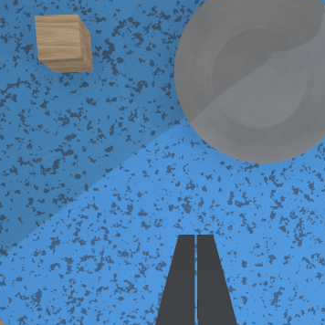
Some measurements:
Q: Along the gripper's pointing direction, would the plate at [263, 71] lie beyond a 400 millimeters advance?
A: No
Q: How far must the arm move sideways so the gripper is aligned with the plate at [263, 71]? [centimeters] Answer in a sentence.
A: The off-center distance of the plate at [263, 71] from the gripper centerline is 7.1 centimeters right.
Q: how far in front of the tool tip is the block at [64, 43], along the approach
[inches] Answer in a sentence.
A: The approach-axis offset between the TCP and the block at [64, 43] is 9.2 inches.
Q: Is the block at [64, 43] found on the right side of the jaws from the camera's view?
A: No
